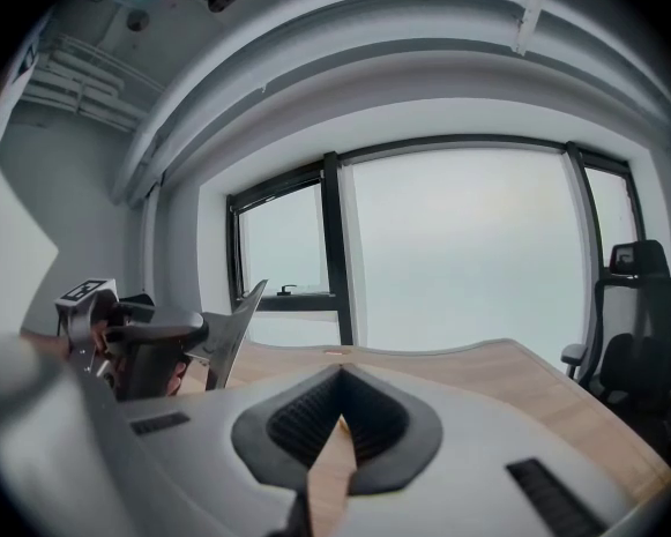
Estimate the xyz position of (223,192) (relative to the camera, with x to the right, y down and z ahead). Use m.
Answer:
(-0.920, -0.633, 1.240)

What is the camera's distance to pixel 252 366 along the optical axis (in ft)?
1.844

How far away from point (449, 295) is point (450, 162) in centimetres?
77.1

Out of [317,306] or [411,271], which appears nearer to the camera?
[411,271]

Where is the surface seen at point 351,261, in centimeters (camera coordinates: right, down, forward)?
(9.2, -4.0, 98.9)

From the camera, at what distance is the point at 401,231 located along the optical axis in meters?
0.933

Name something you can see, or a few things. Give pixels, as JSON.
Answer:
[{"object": "blade", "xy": [235, 327]}]

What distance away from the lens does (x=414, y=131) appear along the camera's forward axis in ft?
2.573

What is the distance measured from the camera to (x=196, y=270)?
103.2cm

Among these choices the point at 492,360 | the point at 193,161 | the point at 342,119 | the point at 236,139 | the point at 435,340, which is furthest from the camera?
the point at 193,161

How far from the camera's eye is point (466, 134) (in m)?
0.734

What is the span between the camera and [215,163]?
39.72 inches

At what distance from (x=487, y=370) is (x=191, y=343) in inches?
25.60

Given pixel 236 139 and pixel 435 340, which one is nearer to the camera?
pixel 435 340

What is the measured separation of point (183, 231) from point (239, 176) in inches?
25.46

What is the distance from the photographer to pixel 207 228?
1117mm

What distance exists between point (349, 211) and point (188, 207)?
125.2cm

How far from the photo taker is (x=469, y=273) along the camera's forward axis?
2.620 feet
